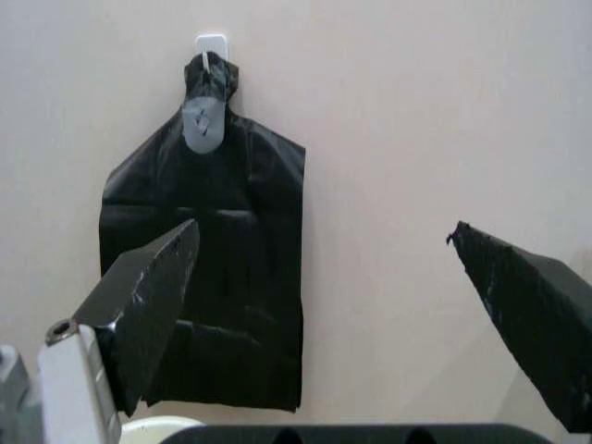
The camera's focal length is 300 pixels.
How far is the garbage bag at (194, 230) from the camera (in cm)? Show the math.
True size: about 29.4 cm
Edge pixels: (99, 229), (300, 232)
Size in the image = sqrt((300 - 99)^2 + (232 - 229)^2) = 201 px
Depth = focal length * true size / size in the image = 300 * 29.4 / 201 = 43.9 cm
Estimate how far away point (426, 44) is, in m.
0.428
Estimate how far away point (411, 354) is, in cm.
49.7
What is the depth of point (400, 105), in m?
0.443
